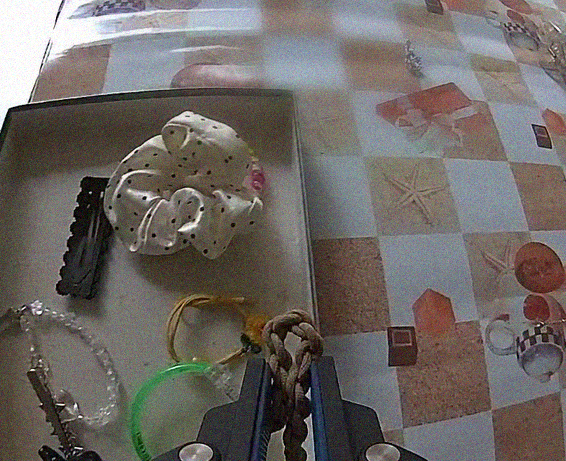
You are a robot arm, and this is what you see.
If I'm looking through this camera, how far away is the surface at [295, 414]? ~0.113 m
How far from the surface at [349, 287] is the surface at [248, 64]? ~0.198 m
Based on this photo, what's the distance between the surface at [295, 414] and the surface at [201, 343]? ~0.145 m
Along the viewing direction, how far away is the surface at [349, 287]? ~0.274 m
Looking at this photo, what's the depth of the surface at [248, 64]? ~0.338 m
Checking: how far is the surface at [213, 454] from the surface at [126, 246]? ~0.202 m
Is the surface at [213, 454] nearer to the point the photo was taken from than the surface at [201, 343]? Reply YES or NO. YES
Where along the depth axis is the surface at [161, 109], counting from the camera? ~0.286 m
